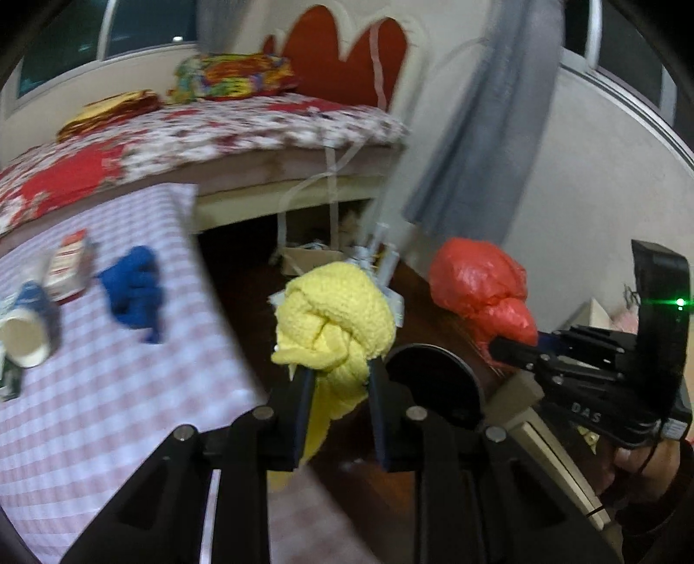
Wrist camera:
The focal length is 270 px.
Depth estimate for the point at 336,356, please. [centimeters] ~10.5 cm.
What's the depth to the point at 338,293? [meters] ~0.103 m.
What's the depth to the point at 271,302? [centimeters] ~80.4 cm.
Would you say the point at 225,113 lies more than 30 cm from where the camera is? Yes.
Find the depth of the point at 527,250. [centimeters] ~59.2 cm.
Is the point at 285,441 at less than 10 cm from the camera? Yes.
